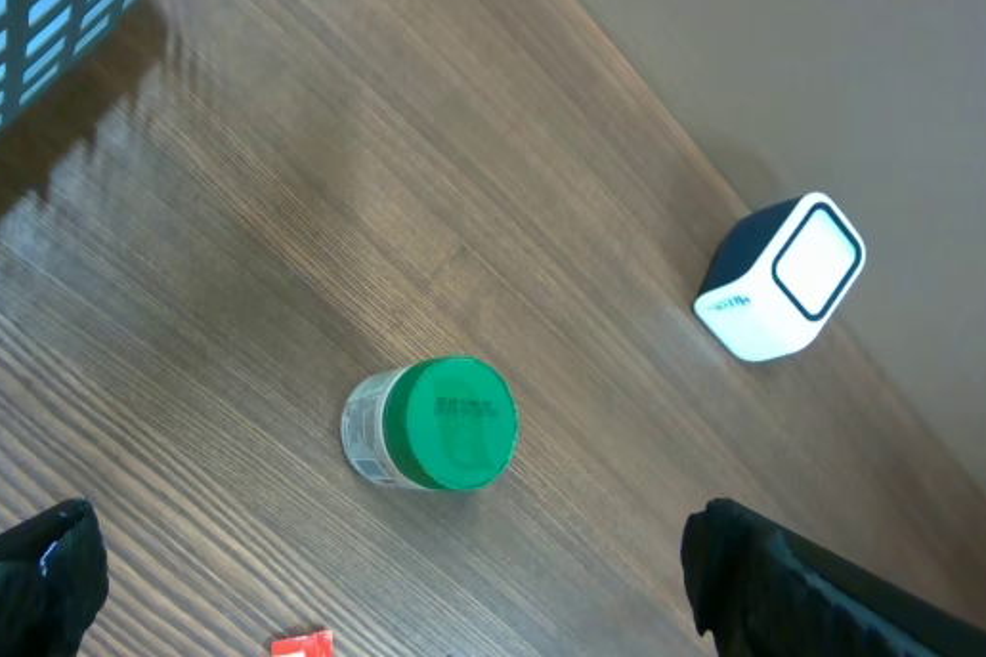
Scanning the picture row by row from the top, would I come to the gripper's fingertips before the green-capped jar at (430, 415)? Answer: no
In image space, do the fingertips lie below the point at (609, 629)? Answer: no
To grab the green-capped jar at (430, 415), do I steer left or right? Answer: right
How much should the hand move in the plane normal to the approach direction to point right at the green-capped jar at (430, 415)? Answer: right 1.3 cm / down 10.1 cm
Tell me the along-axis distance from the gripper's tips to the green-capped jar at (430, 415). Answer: 17.4 cm
